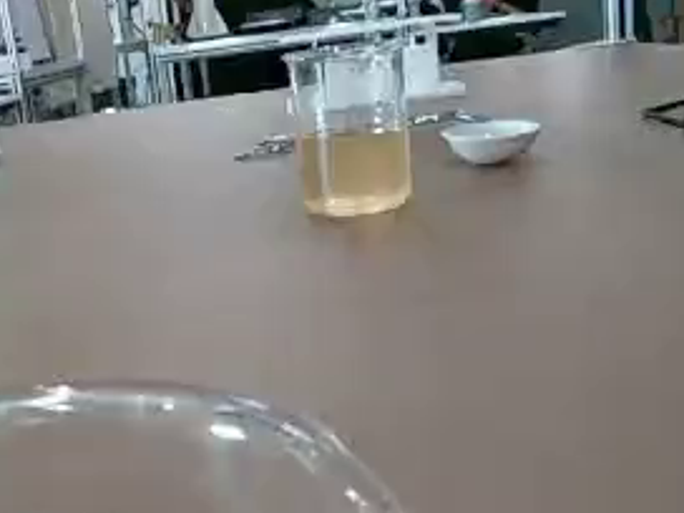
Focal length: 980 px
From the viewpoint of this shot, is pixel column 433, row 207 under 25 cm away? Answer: no
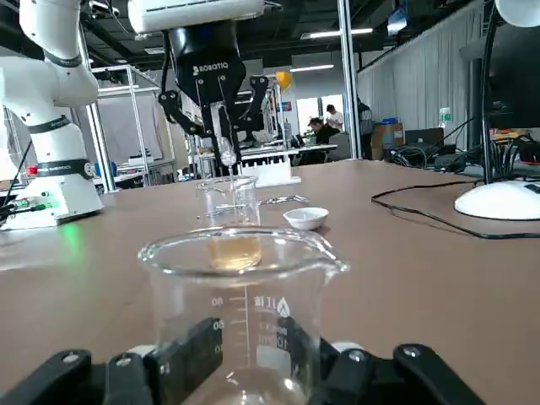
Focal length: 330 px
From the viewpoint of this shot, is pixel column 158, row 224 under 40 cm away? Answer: no
